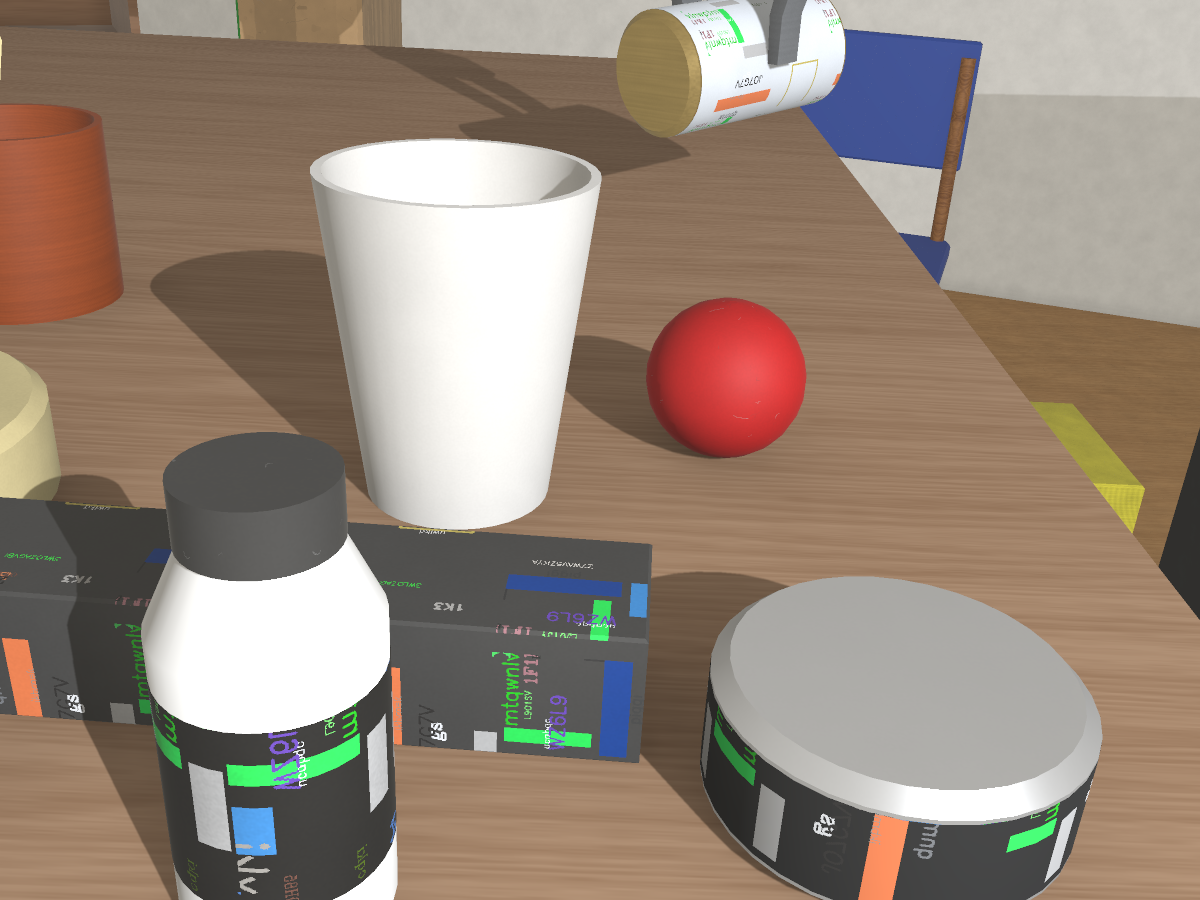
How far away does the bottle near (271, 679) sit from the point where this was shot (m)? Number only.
0.201
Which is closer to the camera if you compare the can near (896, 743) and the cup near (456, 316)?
can
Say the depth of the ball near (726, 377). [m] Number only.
0.402
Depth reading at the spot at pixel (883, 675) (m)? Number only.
0.265
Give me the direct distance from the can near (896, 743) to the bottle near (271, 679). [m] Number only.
0.125
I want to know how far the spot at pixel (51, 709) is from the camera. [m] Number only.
0.289
